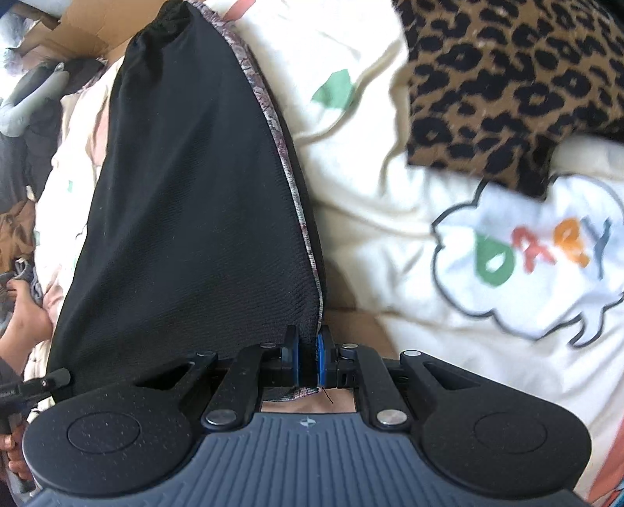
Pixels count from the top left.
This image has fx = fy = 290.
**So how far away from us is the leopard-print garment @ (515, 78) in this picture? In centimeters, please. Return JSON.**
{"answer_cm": 11}

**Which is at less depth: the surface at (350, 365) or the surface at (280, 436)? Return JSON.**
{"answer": "surface at (280, 436)"}

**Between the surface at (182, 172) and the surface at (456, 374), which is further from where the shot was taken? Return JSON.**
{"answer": "surface at (182, 172)"}

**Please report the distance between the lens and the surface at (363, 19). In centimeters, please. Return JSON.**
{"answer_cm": 19}

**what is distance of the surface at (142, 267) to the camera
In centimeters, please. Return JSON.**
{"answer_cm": 20}

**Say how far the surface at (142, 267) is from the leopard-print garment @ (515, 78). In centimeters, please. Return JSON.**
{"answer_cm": 29}

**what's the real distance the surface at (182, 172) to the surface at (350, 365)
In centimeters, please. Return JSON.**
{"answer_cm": 18}

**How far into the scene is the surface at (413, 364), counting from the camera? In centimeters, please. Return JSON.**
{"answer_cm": 8}

